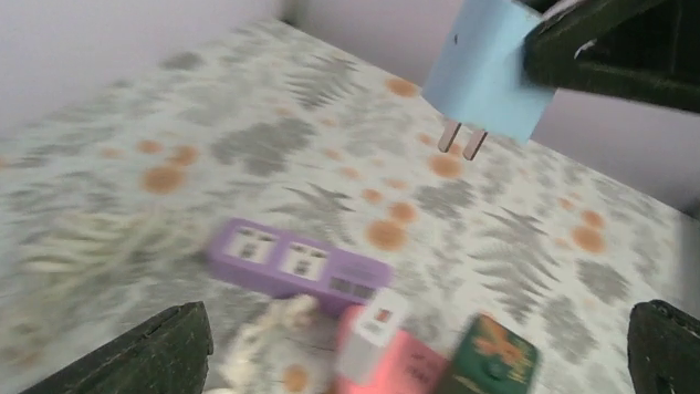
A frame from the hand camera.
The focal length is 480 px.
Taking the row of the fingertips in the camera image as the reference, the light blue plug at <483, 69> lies above it.
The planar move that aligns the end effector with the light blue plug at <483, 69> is 0.9 inches right and 1.2 inches up.
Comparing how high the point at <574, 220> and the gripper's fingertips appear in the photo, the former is higher.
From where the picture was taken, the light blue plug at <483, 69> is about 6.1 inches away.
